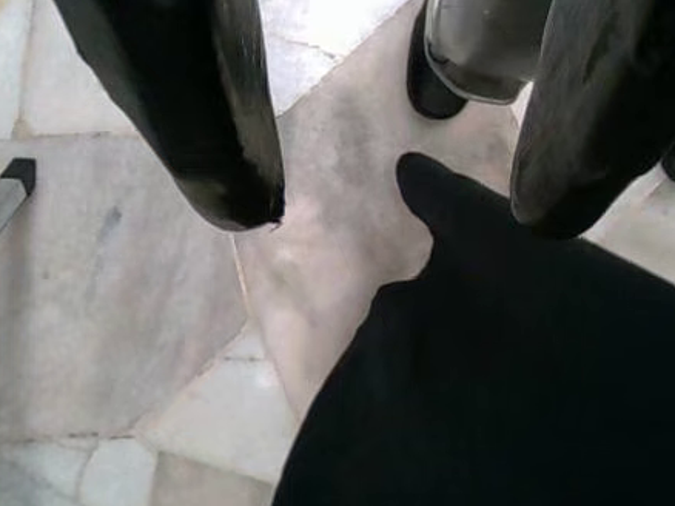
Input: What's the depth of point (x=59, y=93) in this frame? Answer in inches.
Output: around 24.9 in
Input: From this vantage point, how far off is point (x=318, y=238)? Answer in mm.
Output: around 646 mm
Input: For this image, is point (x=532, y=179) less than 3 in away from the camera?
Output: no
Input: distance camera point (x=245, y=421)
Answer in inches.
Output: around 26.8 in
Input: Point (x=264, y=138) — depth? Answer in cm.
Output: around 8.9 cm
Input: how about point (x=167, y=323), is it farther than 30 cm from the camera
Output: yes
